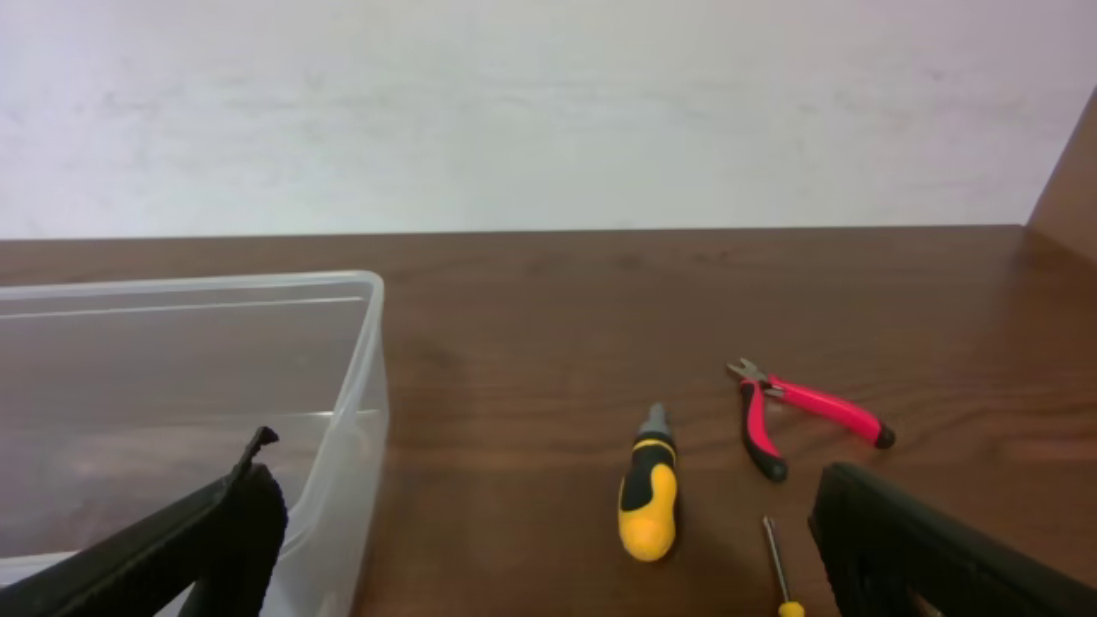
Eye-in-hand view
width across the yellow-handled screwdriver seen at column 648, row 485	2.6 cm.
